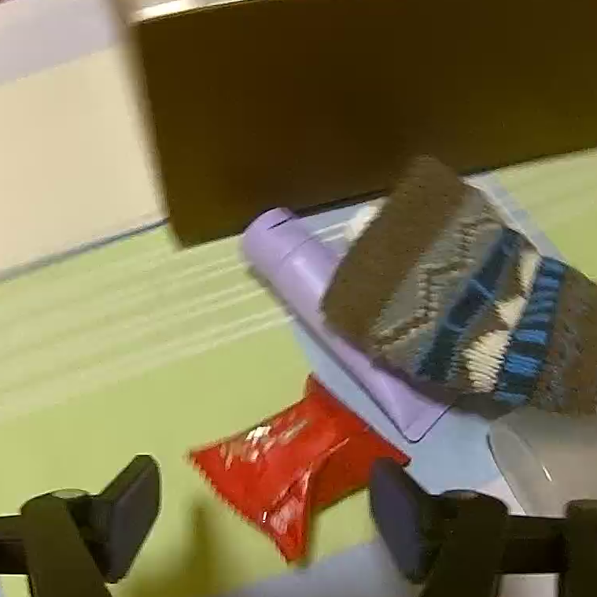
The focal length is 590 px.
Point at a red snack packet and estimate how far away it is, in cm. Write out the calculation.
Pixel: (309, 456)
Endpoints: (238, 511), (350, 410)
Size in the image = √((350 - 238)² + (511 - 410)²) = 151 px
Actual size ≈ 5.0 cm
Depth = focal length × actual size / size in the image = 590 × 5.0 / 151 = 19.5 cm
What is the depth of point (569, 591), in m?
0.064
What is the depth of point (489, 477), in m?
0.211
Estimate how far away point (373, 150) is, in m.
0.261
